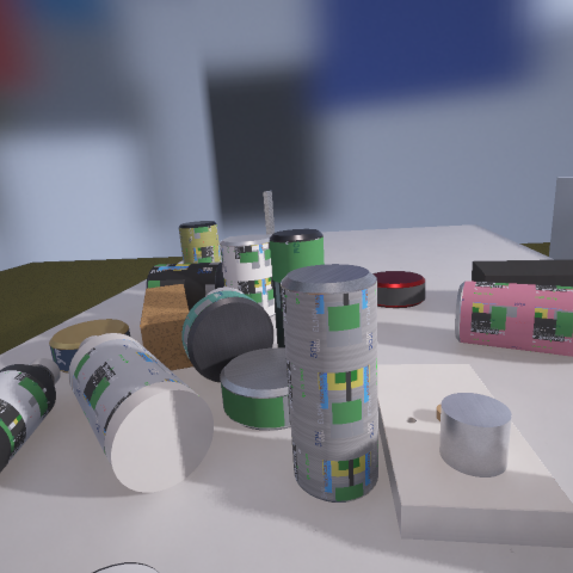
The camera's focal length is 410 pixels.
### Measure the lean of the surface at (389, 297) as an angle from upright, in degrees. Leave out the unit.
0

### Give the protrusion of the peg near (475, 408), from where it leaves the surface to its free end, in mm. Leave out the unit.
31

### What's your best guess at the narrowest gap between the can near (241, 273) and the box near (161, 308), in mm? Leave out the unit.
56

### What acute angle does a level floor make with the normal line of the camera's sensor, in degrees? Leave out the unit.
15

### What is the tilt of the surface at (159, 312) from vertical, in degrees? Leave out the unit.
90

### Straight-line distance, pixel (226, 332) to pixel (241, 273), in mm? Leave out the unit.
173

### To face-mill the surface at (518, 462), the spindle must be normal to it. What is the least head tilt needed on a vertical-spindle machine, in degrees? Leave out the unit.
0

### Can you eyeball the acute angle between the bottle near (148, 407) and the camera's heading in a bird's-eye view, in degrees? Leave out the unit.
37

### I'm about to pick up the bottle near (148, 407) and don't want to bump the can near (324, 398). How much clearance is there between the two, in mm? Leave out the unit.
53

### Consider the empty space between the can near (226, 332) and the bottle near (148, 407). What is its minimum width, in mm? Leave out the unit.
29

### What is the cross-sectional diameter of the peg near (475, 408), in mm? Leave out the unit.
36

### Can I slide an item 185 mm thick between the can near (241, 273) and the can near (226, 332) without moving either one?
No

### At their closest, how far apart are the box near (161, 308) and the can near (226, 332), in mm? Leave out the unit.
24

